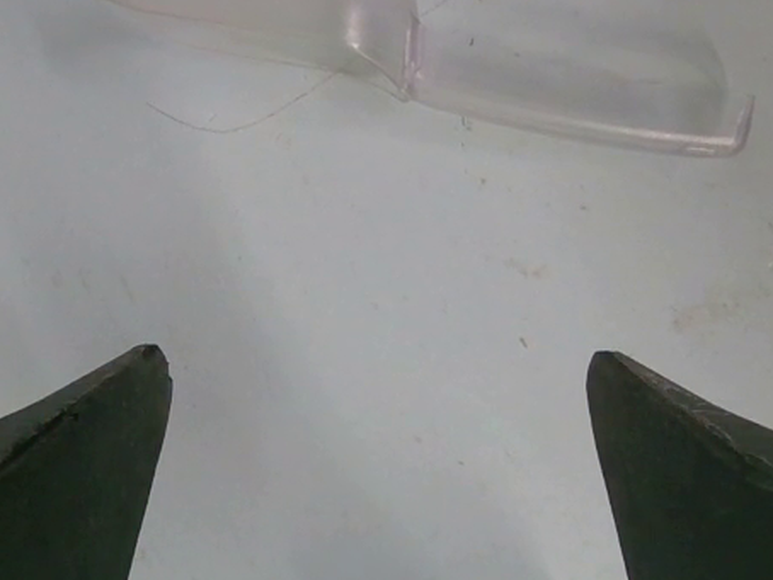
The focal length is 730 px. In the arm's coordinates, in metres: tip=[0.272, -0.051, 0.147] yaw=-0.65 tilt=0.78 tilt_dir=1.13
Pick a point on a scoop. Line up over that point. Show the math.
Scoop: at (300, 0)
Going straight down, the gripper lands at: (448, 280)
Gap right in the image ≈ -0.057 m
Gap up in the image ≈ 0.108 m
Image right, in the arm's axes = (cos(yaw), sin(yaw)) = (cos(-0.65), sin(-0.65)) = (0.796, -0.605)
Image up, in the arm's axes = (-sin(yaw), cos(yaw)) = (0.605, 0.796)
Move = gap right × image right + gap up × image up = -0.057 × (0.796, -0.605) + 0.108 × (0.605, 0.796) = (0.020, 0.120) m
Target = tip + move = (0.272, -0.051) + (0.020, 0.120) = (0.292, 0.069) m
Length of the move = √(0.020² + 0.120²) = 0.122 m
Lined up before the move (within 0.02 m)? 0.122 ≥ 0.02, so no
